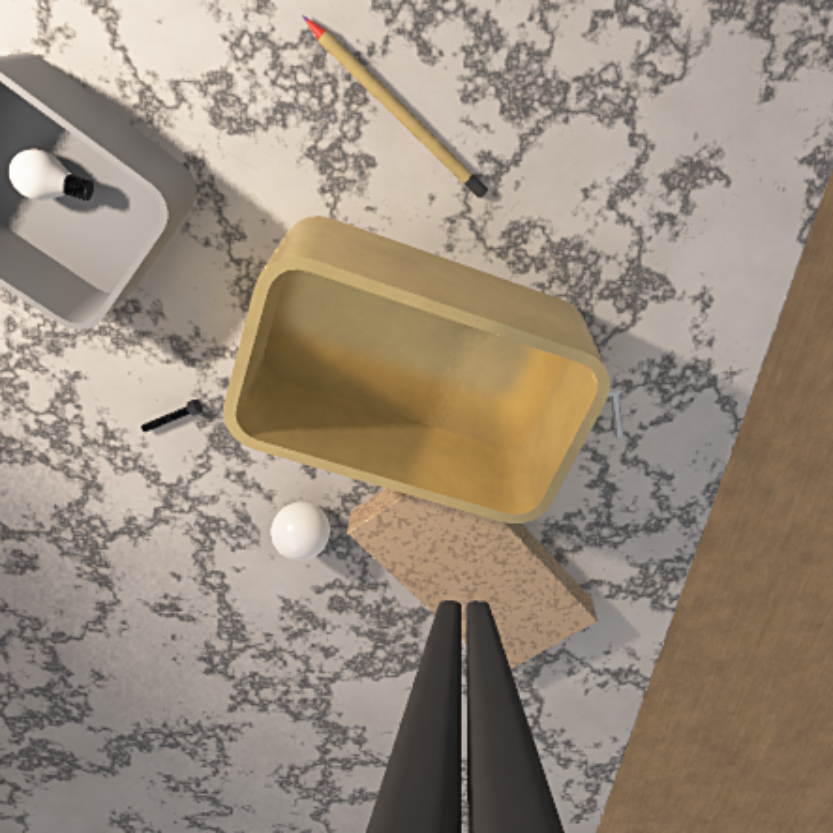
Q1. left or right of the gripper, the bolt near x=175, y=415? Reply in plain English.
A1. Aligning the TCP with the bolt near x=175, y=415 requires a shift to the left.

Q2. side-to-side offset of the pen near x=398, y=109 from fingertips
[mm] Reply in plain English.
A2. The left/right displacement of the pen near x=398, y=109 relative to the tool tip is 35 millimetres left.

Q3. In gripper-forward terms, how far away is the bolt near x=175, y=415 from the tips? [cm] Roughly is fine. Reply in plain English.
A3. Projected onto the approach axis, the distance from the fingertips to the bolt near x=175, y=415 comes to 34 centimetres.

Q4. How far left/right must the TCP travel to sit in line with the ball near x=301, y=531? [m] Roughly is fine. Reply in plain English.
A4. Laterally, the ball near x=301, y=531 lies away from the gripper tips by 0.11 metres left.

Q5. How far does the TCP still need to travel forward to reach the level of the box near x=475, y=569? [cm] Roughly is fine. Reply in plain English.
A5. Along the gripper's pointing direction, the box near x=475, y=569 lies ahead of the fingertips by 35 centimetres.

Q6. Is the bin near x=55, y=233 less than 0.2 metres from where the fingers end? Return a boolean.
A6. false

